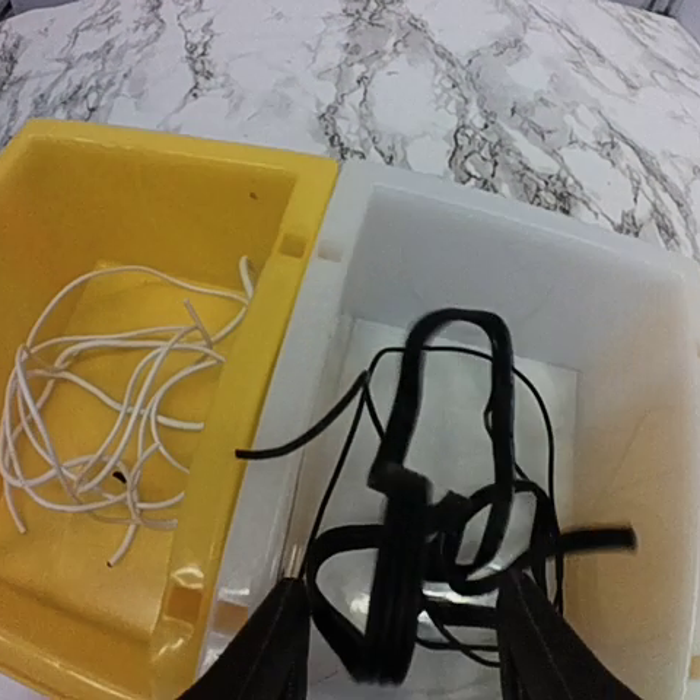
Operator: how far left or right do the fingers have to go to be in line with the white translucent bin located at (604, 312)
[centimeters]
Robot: Roughly 6.8 centimeters to the right for the white translucent bin located at (604, 312).
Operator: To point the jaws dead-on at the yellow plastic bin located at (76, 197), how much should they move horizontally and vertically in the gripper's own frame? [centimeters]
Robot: The alignment correction needed for the yellow plastic bin located at (76, 197) in the gripper frame is 11.9 centimeters to the left and 7.0 centimeters up.
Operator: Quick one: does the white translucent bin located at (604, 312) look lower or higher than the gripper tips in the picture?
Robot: In the picture, the white translucent bin located at (604, 312) appears higher than the gripper tips.
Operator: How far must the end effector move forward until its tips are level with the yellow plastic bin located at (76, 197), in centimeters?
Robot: Looks like 10.1 centimeters.
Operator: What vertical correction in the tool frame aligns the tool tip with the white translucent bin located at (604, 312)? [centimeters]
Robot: The TCP, moving up or down in gripper coordinates to center on the white translucent bin located at (604, 312), needs to go 2.8 centimeters up.
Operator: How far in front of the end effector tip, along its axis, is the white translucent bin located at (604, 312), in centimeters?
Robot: I'd say 8.6 centimeters.
